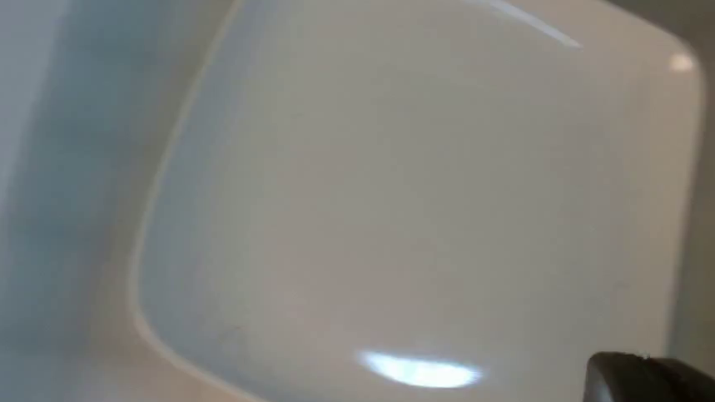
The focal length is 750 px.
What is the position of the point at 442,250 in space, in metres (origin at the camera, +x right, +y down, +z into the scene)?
(0.037, 0.022, 0.330)

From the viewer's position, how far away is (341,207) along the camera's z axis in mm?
320

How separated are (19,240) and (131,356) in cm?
5.9

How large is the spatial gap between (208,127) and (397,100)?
3.47 inches

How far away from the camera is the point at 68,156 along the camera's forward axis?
0.949 feet

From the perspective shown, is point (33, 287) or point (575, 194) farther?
point (575, 194)

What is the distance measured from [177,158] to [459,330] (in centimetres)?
13.8

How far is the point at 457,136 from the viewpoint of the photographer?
0.348 metres

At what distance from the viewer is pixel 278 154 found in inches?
12.46

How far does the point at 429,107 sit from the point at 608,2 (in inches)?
5.22

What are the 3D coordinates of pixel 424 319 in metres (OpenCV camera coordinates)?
(0.028, 0.050, 0.319)

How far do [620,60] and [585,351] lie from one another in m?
0.149

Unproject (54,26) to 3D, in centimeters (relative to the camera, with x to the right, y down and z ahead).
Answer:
(-12.0, -6.9, 30.1)

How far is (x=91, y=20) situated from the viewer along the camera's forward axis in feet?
1.006

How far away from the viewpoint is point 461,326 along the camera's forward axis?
32.3 cm

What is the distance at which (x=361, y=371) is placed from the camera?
303 mm

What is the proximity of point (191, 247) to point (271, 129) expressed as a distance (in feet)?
0.203

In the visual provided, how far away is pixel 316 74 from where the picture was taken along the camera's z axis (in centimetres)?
33.2

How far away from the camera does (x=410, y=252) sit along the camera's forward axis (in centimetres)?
32.5
